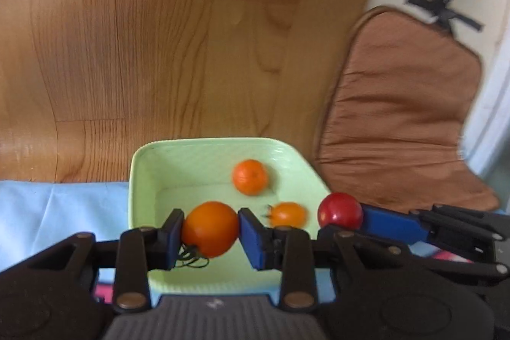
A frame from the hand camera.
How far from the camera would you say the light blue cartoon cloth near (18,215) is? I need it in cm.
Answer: Roughly 22.9 cm from the viewpoint.
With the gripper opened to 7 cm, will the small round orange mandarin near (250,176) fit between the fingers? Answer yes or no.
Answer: yes
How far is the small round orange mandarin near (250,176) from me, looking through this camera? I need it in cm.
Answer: Looks like 26.6 cm.
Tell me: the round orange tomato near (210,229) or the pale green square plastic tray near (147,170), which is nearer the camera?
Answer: The round orange tomato sits closer.
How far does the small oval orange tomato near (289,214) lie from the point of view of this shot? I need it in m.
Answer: I'd estimate 0.228 m.
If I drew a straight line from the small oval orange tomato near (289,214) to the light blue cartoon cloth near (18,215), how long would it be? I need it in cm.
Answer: Straight line: 26.0 cm.
